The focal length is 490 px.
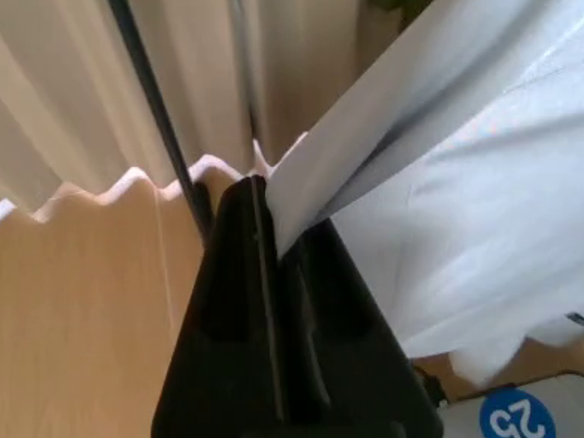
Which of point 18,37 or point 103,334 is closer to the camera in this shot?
point 18,37

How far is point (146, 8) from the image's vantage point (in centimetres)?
81.5

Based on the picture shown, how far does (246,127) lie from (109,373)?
644mm

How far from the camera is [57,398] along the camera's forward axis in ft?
3.476

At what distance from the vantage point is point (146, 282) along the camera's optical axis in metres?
1.156

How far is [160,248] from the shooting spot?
46.89 inches

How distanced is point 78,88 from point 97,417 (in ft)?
2.354

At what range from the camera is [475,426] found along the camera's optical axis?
29.77 inches

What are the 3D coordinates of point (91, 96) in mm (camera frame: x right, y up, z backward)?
(-419, 257, -964)

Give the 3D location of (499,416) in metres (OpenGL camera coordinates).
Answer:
(0.301, -0.291, -0.759)

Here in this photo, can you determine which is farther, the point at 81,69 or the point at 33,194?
the point at 33,194

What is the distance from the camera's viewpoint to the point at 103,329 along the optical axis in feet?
3.645

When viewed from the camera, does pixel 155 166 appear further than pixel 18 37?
Yes

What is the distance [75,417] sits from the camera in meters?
1.045

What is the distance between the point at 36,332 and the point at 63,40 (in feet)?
2.305

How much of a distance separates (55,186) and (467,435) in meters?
1.077

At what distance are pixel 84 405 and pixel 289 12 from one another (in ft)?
3.094

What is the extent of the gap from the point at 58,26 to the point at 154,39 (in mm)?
168

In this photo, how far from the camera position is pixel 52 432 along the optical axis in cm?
104.0

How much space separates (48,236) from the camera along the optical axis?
1.219 meters

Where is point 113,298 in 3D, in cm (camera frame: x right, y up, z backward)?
(-43.6, -19.4, -114.2)
